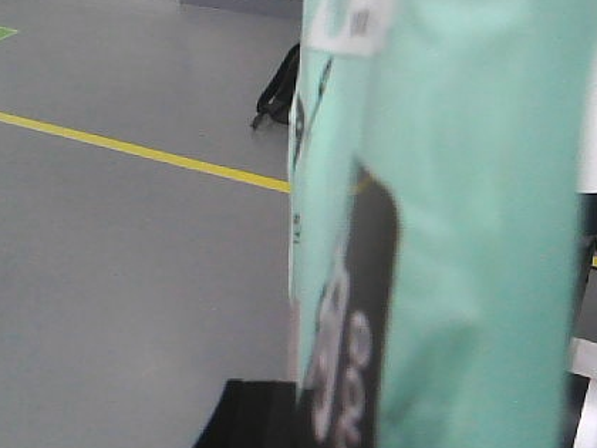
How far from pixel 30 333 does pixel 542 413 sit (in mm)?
1909

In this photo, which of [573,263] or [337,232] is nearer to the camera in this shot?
[573,263]

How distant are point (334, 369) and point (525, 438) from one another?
0.025 meters

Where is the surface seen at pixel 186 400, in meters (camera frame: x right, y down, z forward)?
(-0.247, 0.395, 1.588)

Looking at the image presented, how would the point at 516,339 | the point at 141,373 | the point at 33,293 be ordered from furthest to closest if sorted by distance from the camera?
the point at 33,293
the point at 141,373
the point at 516,339

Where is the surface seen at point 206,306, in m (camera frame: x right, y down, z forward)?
(-0.237, 0.215, 1.848)

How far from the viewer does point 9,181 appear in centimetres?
248.3

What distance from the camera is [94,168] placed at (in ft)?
8.261

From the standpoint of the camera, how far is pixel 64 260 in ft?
6.798

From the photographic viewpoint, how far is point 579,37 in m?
0.057

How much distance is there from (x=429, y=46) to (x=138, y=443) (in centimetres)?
155.3

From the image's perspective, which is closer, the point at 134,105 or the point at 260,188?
the point at 260,188

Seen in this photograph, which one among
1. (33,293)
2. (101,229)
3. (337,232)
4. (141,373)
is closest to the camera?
(337,232)

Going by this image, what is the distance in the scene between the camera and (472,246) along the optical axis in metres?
0.060

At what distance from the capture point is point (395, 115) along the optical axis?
0.070m

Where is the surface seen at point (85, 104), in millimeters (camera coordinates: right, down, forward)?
(-863, -488, 2985)

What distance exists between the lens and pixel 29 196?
2.383m

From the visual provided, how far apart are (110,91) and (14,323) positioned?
147.1 centimetres

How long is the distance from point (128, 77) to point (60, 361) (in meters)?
1.763

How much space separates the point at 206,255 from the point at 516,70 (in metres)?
2.000

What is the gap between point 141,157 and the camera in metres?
2.562

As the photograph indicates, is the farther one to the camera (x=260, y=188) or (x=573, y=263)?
(x=260, y=188)

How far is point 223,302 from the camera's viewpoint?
185.9 centimetres
